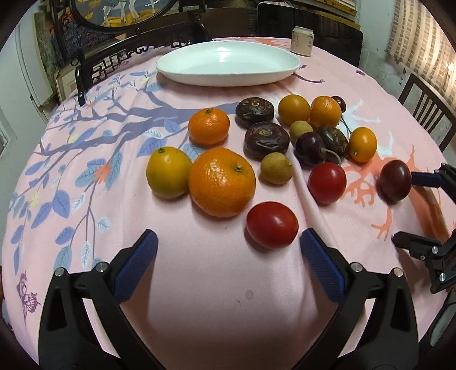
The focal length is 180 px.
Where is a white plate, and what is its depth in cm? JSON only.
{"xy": [213, 63], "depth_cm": 29.4}
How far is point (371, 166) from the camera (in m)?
0.14
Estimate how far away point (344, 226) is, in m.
0.11
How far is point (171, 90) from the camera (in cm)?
22.9
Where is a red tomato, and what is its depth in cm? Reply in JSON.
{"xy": [273, 225], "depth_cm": 9.2}
